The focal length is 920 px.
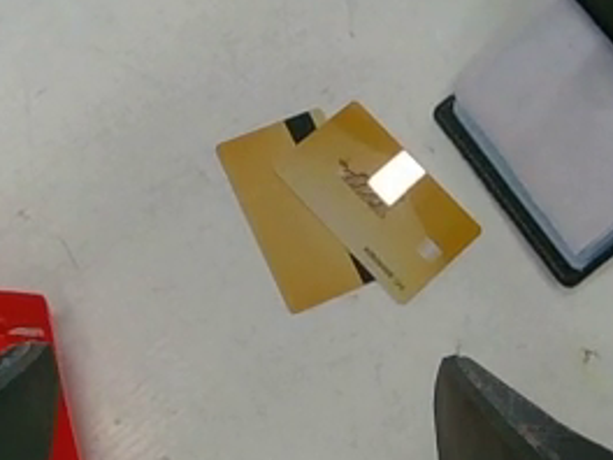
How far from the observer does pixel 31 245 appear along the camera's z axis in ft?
1.268

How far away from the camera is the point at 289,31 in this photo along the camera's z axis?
0.436 meters

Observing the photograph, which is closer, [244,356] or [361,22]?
[244,356]

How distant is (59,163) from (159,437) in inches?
5.04

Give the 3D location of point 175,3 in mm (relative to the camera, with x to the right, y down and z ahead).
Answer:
(-62, -107, 433)

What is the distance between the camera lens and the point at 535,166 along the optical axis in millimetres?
403

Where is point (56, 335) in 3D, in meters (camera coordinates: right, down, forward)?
(-0.104, 0.044, 0.376)

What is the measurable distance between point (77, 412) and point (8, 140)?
0.125m

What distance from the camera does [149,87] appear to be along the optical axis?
0.418m

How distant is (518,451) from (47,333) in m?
0.274

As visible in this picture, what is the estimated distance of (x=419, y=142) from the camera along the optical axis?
0.426 metres

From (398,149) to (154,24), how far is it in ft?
0.419

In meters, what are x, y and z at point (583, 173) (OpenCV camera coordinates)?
(0.117, -0.024, 0.391)

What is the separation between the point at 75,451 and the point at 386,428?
0.128 meters

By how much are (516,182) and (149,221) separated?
163 millimetres

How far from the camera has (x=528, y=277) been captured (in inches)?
16.17

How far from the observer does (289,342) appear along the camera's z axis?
0.387 metres

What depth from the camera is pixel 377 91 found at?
43.2cm

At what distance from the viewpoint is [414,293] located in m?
0.401
